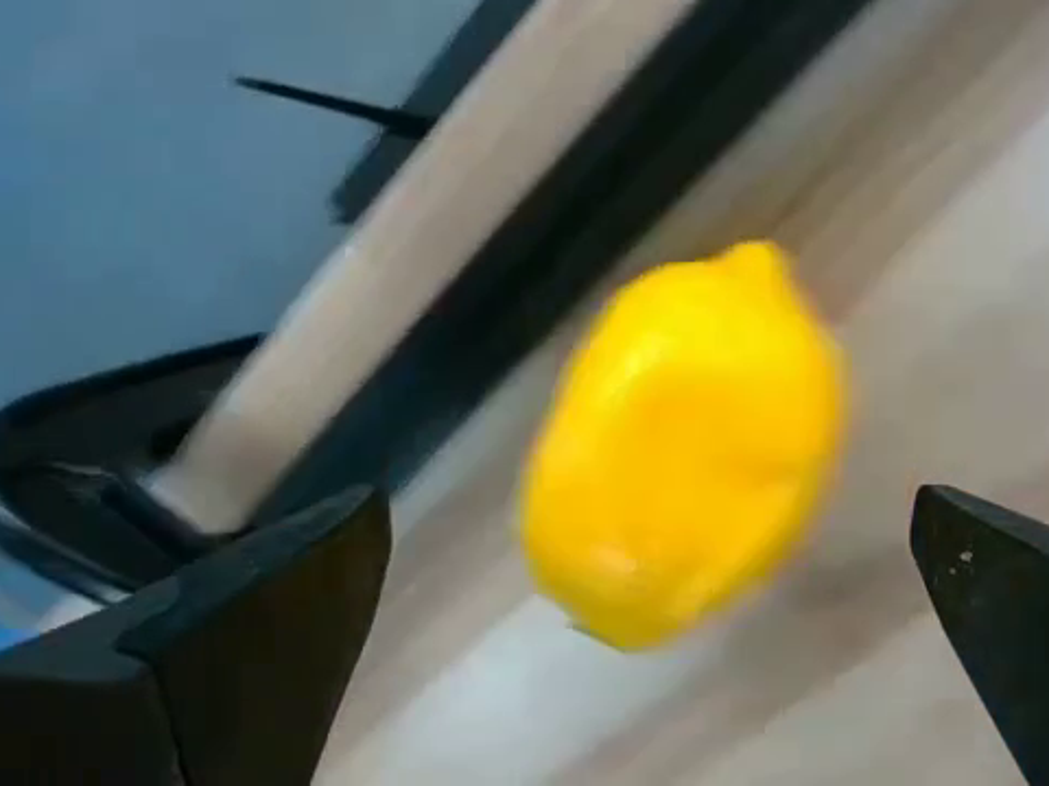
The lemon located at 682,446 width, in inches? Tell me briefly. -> From the image, the width of the lemon located at 682,446 is estimated at 1.7 inches.
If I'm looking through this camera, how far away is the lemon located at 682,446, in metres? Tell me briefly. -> The lemon located at 682,446 has a depth from the camera of 0.104 metres.
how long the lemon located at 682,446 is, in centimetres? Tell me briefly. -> The longest visible dimension of the lemon located at 682,446 is 7.3 centimetres.
